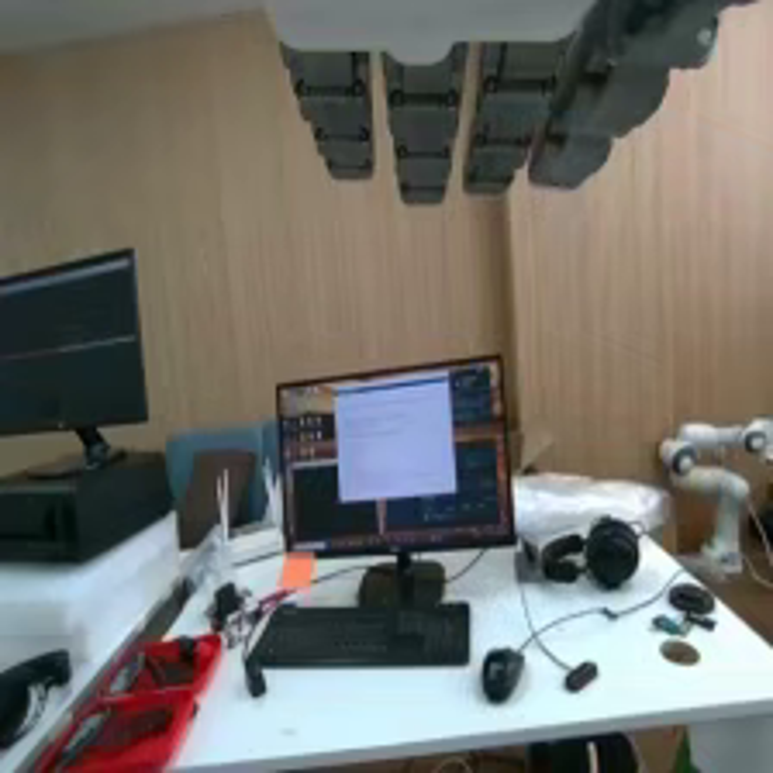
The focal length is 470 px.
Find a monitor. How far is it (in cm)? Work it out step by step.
Location: (398, 464)
Endpoints: (285, 488), (509, 475)
Size in pixels = sqrt((509 - 285)**2 + (488 - 475)**2) = 224 px
True size ~ 51.5 cm
Depth = focal length * true size / size in pixels = 470 * 51.5 / 224 = 108.1 cm
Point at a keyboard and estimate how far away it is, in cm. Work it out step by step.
Location: (295, 636)
Endpoints: (260, 638), (467, 634)
Size in pixels = sqrt((467 - 260)**2 + (638 - 634)**2) = 207 px
True size ~ 42.1 cm
Depth = focal length * true size / size in pixels = 470 * 42.1 / 207 = 95.6 cm
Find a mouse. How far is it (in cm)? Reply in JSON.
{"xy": [502, 671], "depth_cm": 77.5}
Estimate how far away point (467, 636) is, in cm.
89.3
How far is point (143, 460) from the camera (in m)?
1.24
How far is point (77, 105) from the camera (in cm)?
282.6
